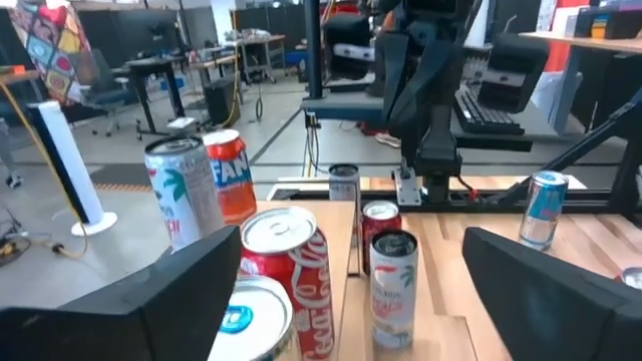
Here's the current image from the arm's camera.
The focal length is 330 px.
### For which would a laser rangefinder at the camera measure a shorter light flight time: the red Zero can located at (284, 255) or the pale can located at (393, 247)? Return JSON.
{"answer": "the red Zero can"}

### Moving the center of a region of interest from the pale can located at (393, 247) over to the red Zero can located at (284, 255), is the horizontal move to the left or right? Return JSON.
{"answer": "left"}

### From this camera angle, which side of the pale can located at (393, 247) should you search to find the red Zero can located at (284, 255): left or right? Return JSON.
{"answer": "left"}

### Suppose the lens is sharp at the distance of the pale can located at (393, 247). Is the red Zero can located at (284, 255) blurry from being behind the focus or in front of the focus? Return JSON.
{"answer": "in front of the focus"}

